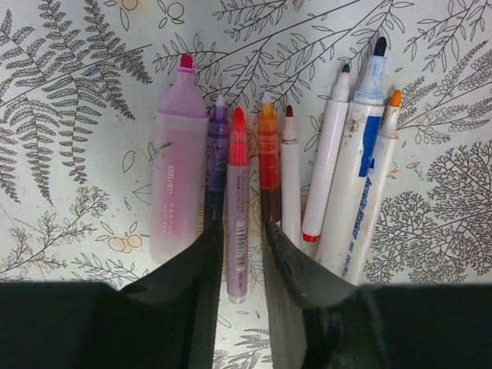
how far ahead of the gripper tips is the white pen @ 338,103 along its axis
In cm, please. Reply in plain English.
About 4 cm along the axis.
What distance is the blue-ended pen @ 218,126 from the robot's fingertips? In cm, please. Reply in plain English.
Around 5 cm to the blue-ended pen @ 218,126.
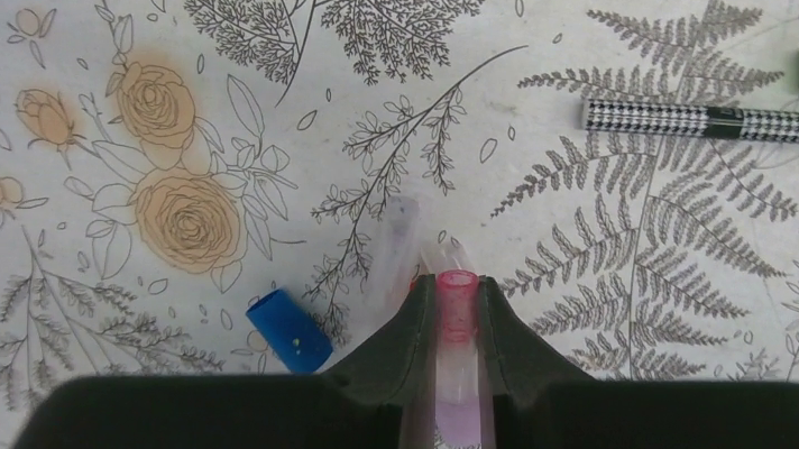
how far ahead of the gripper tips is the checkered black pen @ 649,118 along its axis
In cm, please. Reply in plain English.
About 3 cm along the axis.
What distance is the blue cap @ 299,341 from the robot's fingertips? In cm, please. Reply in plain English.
Around 7 cm to the blue cap @ 299,341.
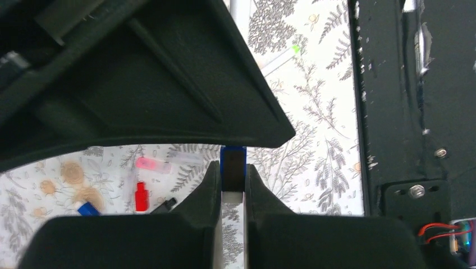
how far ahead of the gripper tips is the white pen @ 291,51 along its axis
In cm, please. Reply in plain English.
About 16 cm along the axis.
